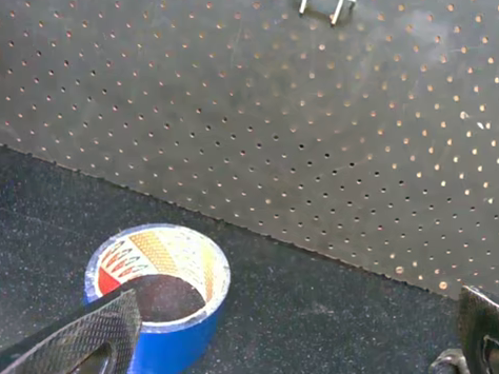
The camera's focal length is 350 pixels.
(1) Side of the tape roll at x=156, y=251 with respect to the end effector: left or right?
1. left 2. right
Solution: 1.
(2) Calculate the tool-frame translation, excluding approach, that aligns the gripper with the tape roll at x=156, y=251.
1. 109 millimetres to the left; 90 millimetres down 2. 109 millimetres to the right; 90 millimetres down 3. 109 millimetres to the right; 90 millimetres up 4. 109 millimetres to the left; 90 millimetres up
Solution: 1.
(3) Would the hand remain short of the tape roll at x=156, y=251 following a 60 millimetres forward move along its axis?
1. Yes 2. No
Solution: 1.
